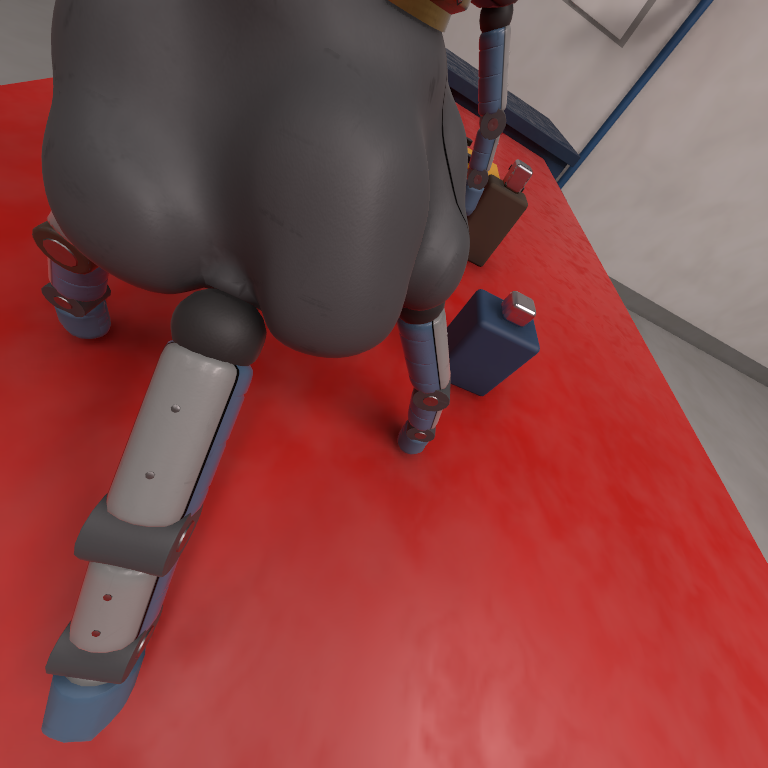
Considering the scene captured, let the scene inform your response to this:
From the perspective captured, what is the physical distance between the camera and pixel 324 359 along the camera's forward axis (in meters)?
0.251

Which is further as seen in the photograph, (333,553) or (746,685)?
(746,685)

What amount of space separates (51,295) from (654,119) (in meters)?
3.540

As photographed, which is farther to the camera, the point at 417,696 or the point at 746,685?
the point at 746,685

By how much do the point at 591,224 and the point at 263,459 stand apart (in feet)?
11.912

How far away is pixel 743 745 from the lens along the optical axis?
21.1 centimetres

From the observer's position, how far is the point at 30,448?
0.491 ft

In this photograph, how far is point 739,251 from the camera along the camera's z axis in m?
2.772

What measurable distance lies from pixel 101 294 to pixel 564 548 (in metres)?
0.358

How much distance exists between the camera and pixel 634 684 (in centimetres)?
20.4

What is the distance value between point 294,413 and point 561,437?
0.273 meters

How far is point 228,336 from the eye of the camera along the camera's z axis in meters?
0.076

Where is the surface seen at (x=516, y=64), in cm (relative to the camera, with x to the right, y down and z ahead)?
(93.3, -225.0, 212.3)

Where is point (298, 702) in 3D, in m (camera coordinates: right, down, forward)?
(-0.039, 0.146, 0.138)

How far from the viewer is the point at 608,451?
0.336 meters

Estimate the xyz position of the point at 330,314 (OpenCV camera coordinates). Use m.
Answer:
(-0.013, -0.017, 0.072)

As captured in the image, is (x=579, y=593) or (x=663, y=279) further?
(x=663, y=279)

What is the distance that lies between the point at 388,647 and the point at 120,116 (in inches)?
8.94

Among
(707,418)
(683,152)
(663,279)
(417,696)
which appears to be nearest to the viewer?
(417,696)

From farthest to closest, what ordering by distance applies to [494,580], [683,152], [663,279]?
[663,279]
[683,152]
[494,580]

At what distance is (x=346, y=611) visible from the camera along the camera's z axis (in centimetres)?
16.4

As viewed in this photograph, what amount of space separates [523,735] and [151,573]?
0.705ft

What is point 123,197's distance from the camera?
6.0 centimetres
